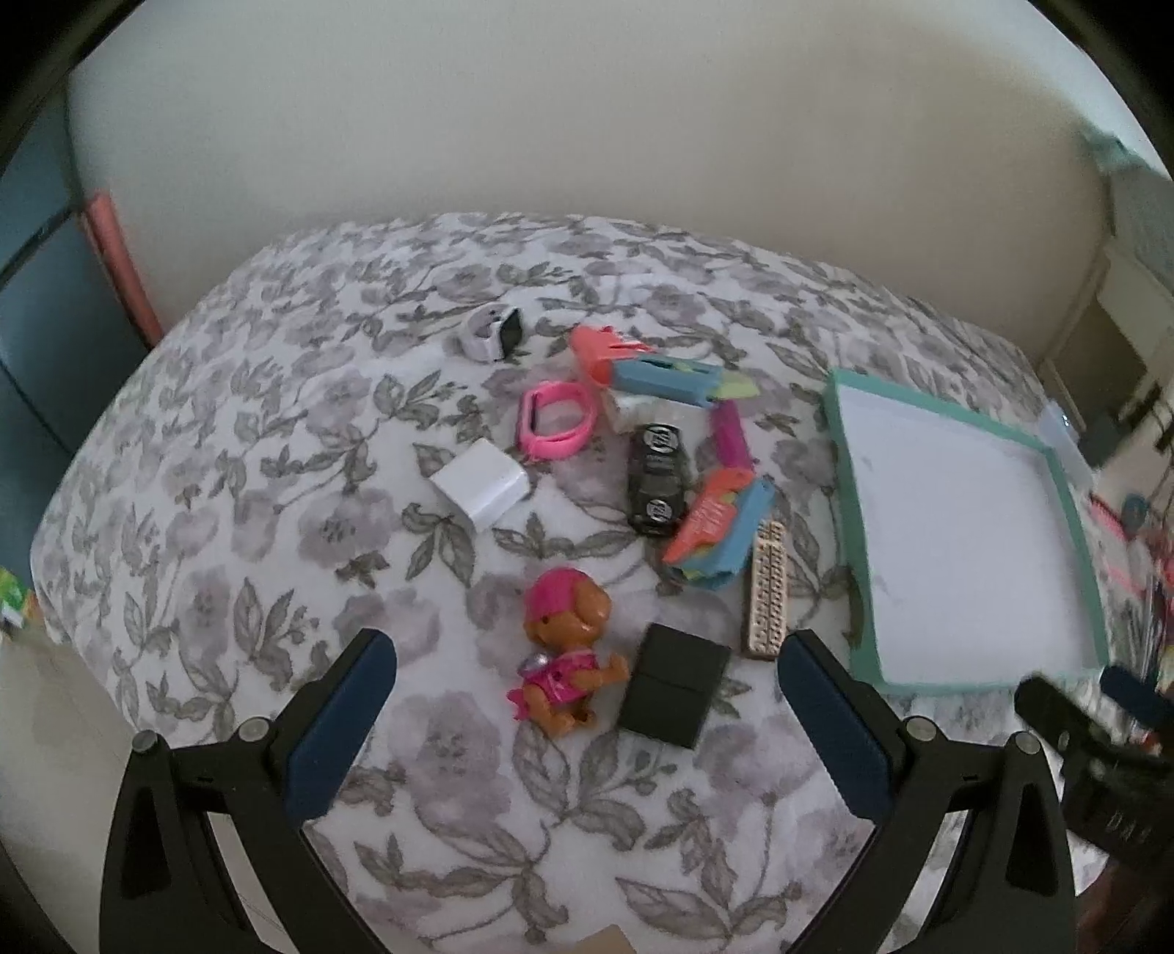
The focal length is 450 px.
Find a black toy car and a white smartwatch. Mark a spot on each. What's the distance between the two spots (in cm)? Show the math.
Black toy car: at (657, 478), depth: about 25.0 cm
White smartwatch: at (496, 335), depth: about 31.9 cm
Difference in the image plane: about 15.6 cm
Depth difference = 31.9 - 25.0 = 6.9 cm
Total distance = sqrt(difference in the image plane^2 + depth difference^2) = sqrt(15.6^2 + 6.9^2) = 17.1 cm
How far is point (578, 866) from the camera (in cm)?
15.9
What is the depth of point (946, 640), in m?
0.210
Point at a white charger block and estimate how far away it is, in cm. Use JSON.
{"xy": [481, 485], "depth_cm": 24.4}
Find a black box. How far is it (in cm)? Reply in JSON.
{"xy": [672, 685], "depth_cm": 18.5}
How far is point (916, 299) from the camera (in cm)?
43.4
